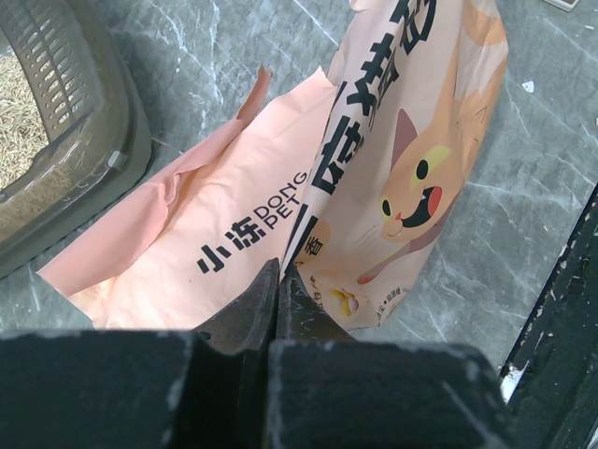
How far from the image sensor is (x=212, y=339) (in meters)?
0.074

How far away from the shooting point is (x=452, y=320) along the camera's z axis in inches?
10.67

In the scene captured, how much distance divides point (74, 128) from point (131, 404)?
0.291 m

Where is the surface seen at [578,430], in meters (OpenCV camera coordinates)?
(0.189, 0.137, 0.244)

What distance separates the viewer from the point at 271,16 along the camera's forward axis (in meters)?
0.337

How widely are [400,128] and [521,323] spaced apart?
197 millimetres

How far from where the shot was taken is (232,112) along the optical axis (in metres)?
0.331

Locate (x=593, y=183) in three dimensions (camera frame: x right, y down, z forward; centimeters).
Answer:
(21.7, -3.2, 26.5)

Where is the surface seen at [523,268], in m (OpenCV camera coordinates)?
(0.166, 0.031, 0.266)

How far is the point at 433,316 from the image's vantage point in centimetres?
27.4

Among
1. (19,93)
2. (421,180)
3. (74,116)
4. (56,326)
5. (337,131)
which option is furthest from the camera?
(19,93)

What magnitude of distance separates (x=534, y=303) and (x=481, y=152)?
0.119 m

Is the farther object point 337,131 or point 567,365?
point 567,365

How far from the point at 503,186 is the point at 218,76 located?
0.263m

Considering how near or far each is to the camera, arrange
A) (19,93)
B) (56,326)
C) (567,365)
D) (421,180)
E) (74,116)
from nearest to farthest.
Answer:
(421,180), (567,365), (74,116), (56,326), (19,93)

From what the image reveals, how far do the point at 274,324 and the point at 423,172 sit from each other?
115 millimetres

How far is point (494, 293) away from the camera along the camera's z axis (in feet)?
0.879

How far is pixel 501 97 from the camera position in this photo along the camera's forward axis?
0.286 m

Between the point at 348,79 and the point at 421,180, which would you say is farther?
the point at 421,180

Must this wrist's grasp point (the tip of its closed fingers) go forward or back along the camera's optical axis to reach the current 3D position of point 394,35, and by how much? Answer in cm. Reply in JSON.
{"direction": "back", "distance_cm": 2.6}

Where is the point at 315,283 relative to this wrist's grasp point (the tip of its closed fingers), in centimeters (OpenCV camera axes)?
(1.3, 0.7, 0.8)

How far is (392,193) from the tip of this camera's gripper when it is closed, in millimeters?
61

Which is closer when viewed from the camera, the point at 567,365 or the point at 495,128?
the point at 567,365

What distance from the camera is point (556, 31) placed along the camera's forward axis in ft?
0.935

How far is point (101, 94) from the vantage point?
27.2cm

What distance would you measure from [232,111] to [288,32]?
8.9 centimetres

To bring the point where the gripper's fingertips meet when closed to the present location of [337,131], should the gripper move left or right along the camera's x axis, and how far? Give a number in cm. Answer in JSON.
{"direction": "right", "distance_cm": 1.9}
